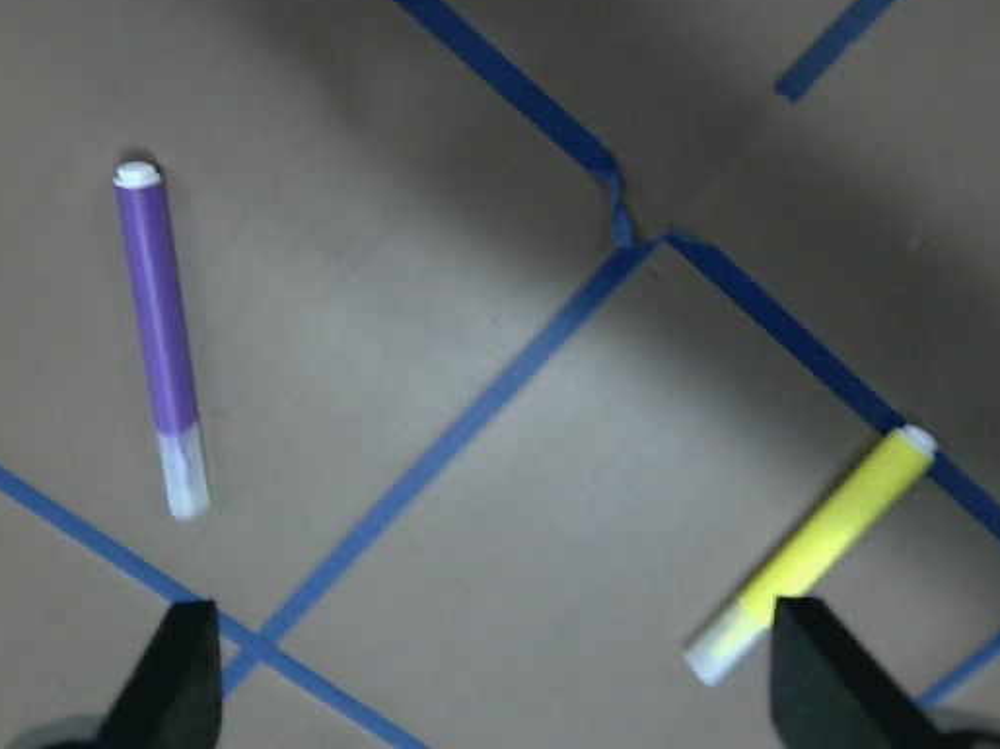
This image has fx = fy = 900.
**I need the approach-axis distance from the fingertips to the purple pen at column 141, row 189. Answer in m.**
0.149 metres.

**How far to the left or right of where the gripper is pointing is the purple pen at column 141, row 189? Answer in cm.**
Left 10.9 centimetres.

